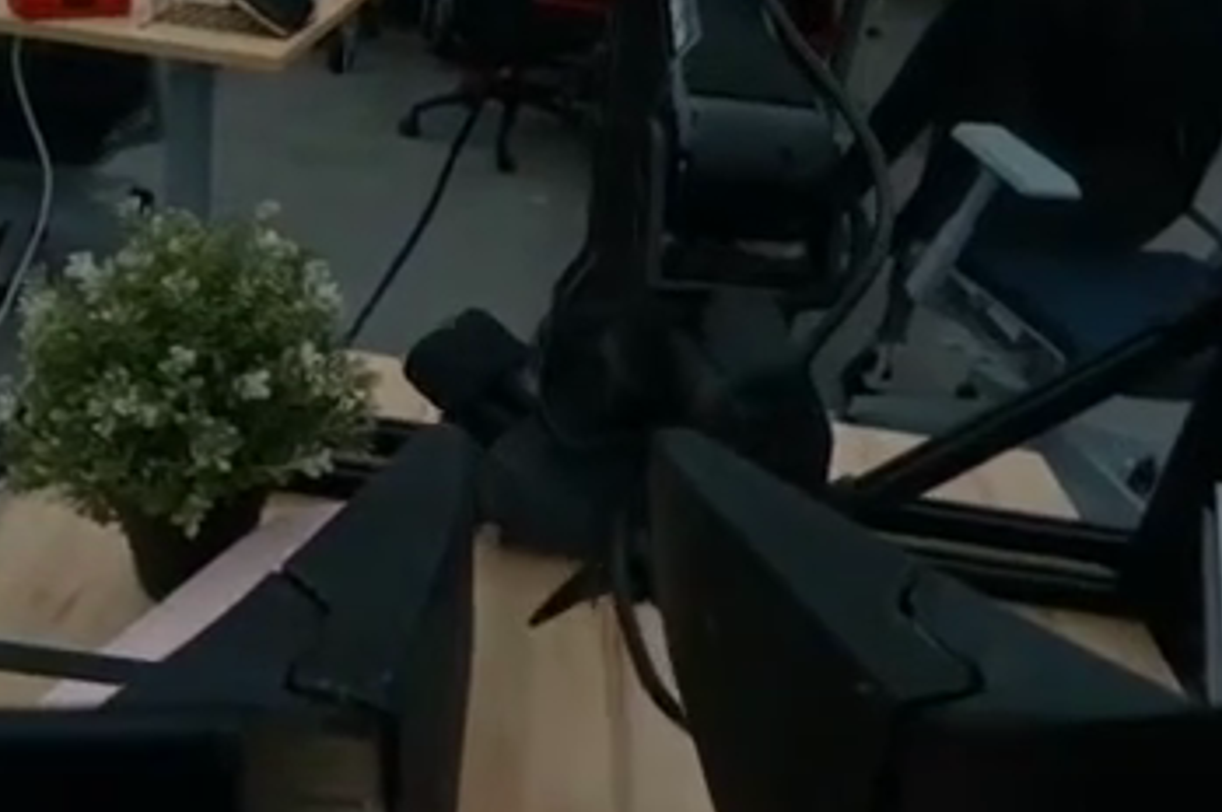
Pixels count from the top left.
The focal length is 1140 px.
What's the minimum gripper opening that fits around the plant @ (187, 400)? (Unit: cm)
The plant @ (187, 400): about 17.8 cm.
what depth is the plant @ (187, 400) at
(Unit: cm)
It's 54.2 cm away.
